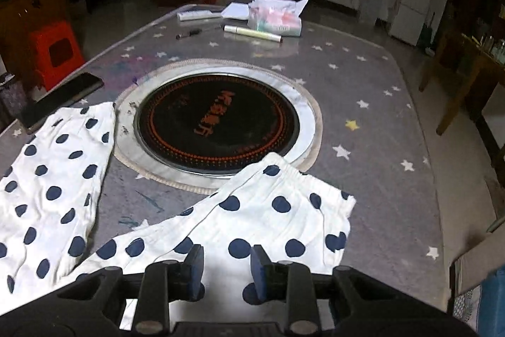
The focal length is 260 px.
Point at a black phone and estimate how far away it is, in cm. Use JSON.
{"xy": [85, 83], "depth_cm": 39.8}
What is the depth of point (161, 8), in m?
2.88
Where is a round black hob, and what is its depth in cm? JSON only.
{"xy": [209, 124], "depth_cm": 35.0}
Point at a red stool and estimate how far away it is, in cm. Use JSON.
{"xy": [54, 43], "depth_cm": 129.7}
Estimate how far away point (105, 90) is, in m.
0.40
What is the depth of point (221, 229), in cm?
24.3
